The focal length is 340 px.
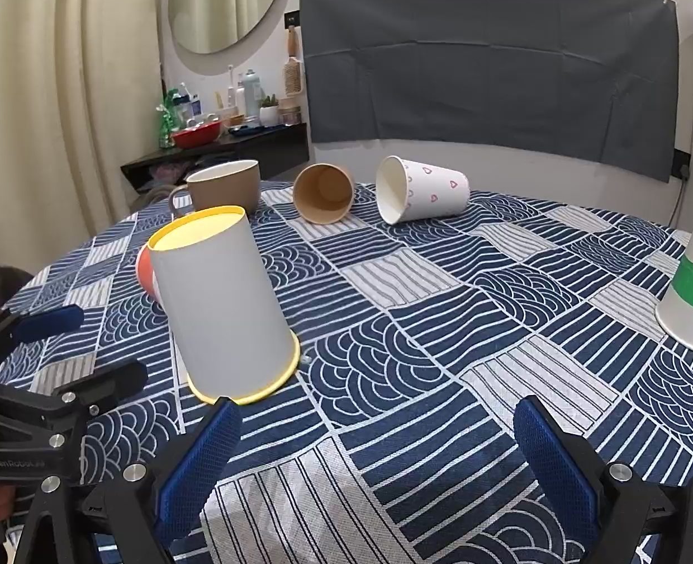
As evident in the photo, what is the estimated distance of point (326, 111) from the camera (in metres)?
1.01

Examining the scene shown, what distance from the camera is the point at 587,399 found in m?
0.15

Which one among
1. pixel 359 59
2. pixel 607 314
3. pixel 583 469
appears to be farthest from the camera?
pixel 359 59

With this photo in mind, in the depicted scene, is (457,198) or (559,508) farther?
(457,198)

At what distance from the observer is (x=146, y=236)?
439mm

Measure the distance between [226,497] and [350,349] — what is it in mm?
115

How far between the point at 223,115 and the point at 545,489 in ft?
4.31

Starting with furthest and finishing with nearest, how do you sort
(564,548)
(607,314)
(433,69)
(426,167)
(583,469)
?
1. (433,69)
2. (426,167)
3. (607,314)
4. (564,548)
5. (583,469)

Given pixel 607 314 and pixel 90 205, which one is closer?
pixel 607 314

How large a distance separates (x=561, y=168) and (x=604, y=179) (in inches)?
5.63

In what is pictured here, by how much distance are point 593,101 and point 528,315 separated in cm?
87.2

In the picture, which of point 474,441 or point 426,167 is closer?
point 474,441

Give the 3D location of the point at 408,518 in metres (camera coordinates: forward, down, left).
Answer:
(0.113, 0.095, -0.023)

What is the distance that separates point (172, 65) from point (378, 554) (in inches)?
63.48

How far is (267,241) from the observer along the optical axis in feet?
1.20

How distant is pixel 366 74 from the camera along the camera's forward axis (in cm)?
89.9

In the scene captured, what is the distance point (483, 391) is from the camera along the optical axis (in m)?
0.17

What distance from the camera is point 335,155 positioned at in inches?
42.44

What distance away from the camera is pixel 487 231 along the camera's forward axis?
33.7 centimetres

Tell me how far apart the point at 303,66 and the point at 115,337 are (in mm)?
1042

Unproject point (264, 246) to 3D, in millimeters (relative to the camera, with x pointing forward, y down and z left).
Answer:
(355, -38, 86)

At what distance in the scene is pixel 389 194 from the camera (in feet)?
1.27

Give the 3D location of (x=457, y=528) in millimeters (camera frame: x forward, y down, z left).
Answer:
(106, 98, -43)
